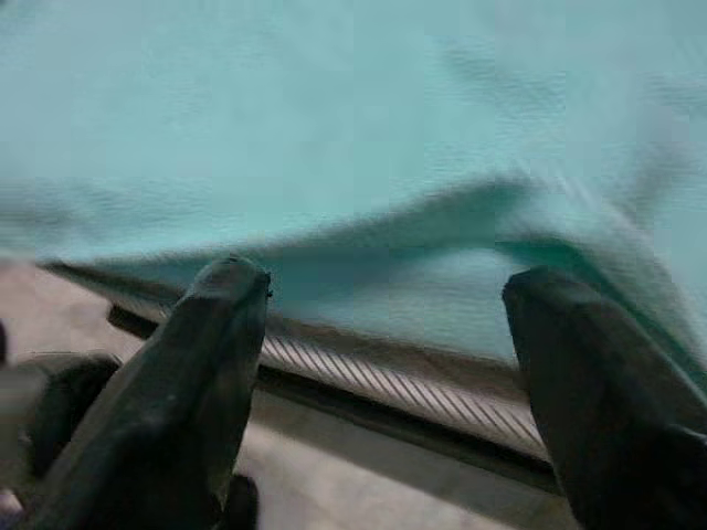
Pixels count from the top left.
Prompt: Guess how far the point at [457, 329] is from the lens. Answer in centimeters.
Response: 12.9 centimeters.

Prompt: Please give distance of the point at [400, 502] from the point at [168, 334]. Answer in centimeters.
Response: 54.7 centimeters.

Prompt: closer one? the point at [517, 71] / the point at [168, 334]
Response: The point at [168, 334].

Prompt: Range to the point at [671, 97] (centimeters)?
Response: 12.9 centimeters.

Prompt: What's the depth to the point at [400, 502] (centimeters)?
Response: 53.3 centimeters.

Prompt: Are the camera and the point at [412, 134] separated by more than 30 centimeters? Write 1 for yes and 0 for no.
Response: 0

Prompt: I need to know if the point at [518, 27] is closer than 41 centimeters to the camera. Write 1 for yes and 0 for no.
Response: 1

